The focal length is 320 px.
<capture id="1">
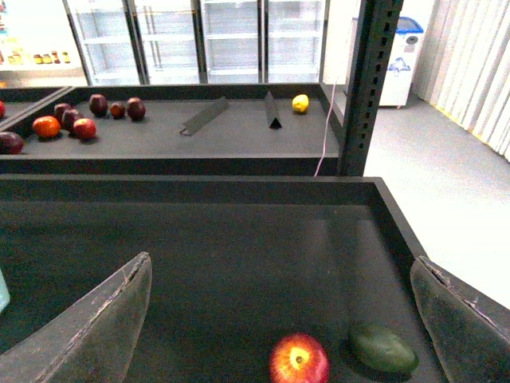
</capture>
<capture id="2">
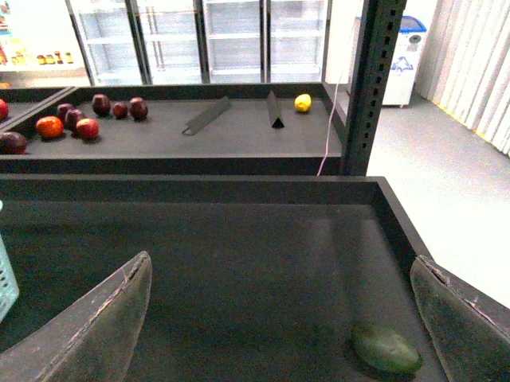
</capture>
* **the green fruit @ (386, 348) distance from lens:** 43.8 centimetres
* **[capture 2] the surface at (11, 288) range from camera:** 54.6 centimetres
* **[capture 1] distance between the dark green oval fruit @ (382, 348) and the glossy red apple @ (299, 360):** 12.6 centimetres
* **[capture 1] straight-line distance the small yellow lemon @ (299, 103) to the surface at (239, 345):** 105.7 centimetres
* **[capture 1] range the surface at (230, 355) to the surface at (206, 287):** 14.4 centimetres
